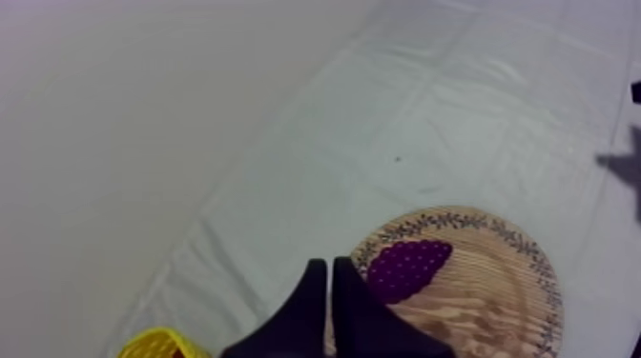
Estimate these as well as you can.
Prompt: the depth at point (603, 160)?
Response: 44.4 centimetres

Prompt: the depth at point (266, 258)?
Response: 62.1 centimetres

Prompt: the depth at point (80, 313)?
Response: 52.6 centimetres

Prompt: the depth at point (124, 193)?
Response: 56.7 centimetres

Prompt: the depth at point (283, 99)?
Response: 72.4 centimetres

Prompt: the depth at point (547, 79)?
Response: 55.0 centimetres

